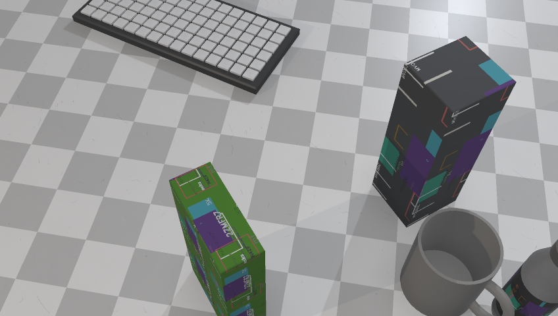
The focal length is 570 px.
1. closer to camera: the keyboard at pixel (197, 35) or the mug at pixel (457, 258)? Answer in a sentence.
It's the mug.
2. How much farther away does pixel (507, 271) sit than pixel (549, 293) in m? Answer in a sentence.
I'd say 0.120 m.
3. What is the depth value of the box at pixel (439, 128) in m? Tell me briefly.
0.505 m.
4. Between the keyboard at pixel (197, 35) and pixel (507, 271), how far is it in m? Answer in a sentence.
It's about 0.497 m.
5. What's the distance to pixel (201, 270) from the camera position in m? Answer in a sentence.
The camera is 0.540 m from pixel (201, 270).
6. Tell me the distance from the viewpoint to pixel (347, 173). (Unit: m) Tell me briefly.
About 0.685 m from the camera.
7. At what distance from the camera does pixel (108, 26) appear in m? Tell me briefly.
Estimated at 0.807 m.
8. What depth would a depth sensor at the camera report for pixel (420, 25) in m? Answer in a sentence.
The camera is 0.836 m from pixel (420, 25).
